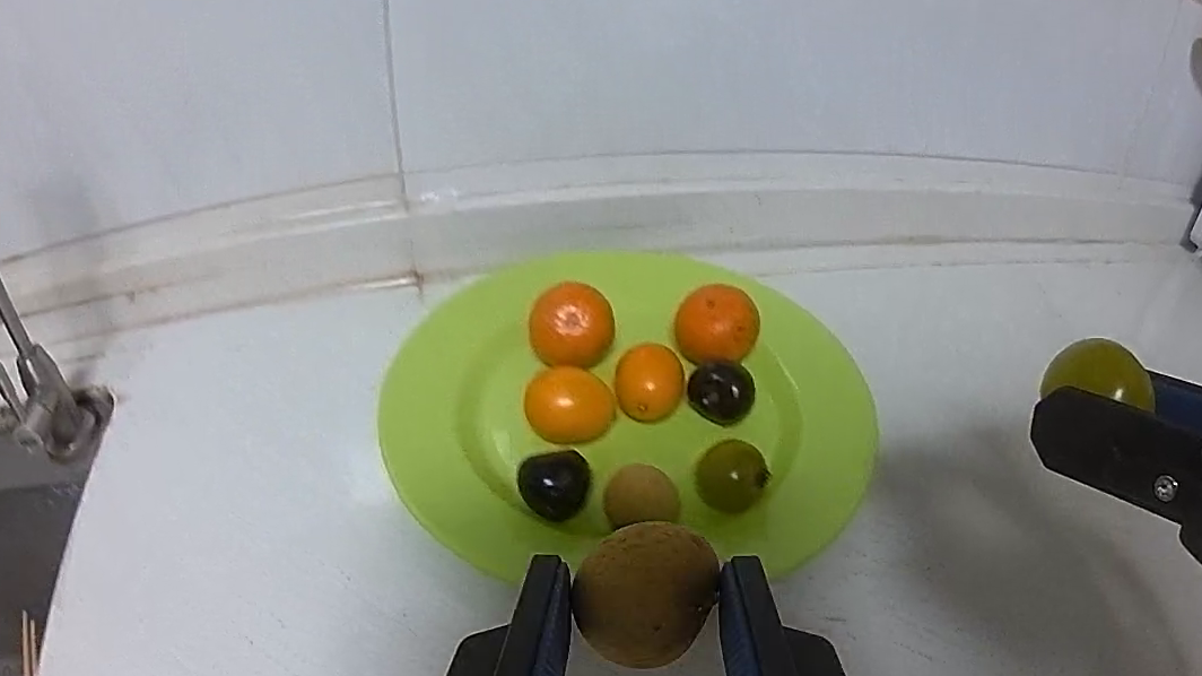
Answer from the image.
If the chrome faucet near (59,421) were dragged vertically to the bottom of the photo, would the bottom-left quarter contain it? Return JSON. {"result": "yes"}
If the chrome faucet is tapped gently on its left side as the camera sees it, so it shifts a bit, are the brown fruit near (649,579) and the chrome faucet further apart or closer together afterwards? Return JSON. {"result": "closer together"}
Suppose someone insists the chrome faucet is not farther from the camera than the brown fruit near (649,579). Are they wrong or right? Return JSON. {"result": "wrong"}
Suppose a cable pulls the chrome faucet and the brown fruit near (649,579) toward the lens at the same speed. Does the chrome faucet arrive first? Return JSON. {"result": "no"}
